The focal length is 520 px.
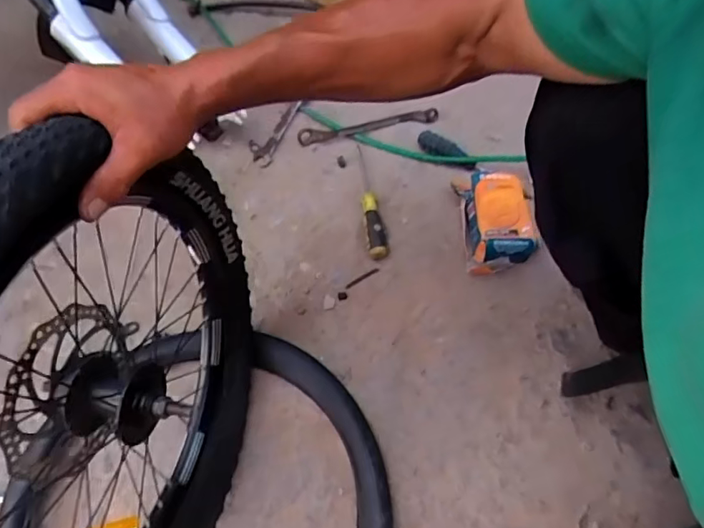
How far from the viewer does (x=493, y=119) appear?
2.944 ft

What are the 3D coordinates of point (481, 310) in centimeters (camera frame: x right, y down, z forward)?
(17.6, 6.3, 70.7)

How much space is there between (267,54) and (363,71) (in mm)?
74

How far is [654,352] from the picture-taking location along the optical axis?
13.16 inches

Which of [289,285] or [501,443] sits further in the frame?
[289,285]

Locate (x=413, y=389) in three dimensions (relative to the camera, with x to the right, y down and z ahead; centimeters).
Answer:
(7.9, 16.1, 66.8)

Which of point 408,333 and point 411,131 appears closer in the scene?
point 408,333

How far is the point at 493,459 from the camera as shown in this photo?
0.639 metres

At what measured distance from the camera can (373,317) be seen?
27.93 inches

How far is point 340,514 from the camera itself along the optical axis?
2.023 ft

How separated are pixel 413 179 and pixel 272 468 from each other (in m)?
0.457

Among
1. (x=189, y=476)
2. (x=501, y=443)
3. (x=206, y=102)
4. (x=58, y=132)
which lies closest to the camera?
(x=58, y=132)

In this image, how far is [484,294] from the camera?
715mm

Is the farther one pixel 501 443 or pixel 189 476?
pixel 501 443

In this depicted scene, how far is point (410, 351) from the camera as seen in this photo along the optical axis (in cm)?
69.0

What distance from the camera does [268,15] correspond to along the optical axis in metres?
0.967

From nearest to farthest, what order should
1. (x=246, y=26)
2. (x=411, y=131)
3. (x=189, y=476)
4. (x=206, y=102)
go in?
(x=206, y=102)
(x=189, y=476)
(x=411, y=131)
(x=246, y=26)

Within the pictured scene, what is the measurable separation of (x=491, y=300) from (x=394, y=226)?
7.03 inches

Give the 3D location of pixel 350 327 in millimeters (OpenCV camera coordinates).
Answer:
(-1, 85, 703)

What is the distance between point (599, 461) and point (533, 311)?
0.644 ft

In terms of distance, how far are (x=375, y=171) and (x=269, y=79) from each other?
0.422 m

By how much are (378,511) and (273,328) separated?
0.263 metres

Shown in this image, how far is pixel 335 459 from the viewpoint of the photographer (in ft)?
2.092
